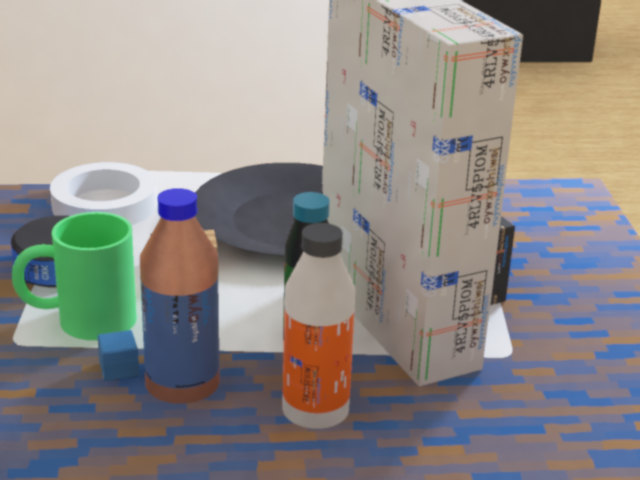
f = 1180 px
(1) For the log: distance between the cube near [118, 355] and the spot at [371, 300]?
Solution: Roughly 22.4 centimeters.
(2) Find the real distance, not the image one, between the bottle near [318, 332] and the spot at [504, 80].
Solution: Roughly 23.2 centimeters.
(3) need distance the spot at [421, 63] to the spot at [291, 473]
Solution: Roughly 32.0 centimeters.
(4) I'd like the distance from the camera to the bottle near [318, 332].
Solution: Roughly 88.2 centimeters.
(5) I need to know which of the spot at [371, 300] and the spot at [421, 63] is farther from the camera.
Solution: The spot at [371, 300].
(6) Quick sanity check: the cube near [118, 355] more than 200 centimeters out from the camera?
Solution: Nope.
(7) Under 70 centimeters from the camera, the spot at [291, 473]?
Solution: Nope.
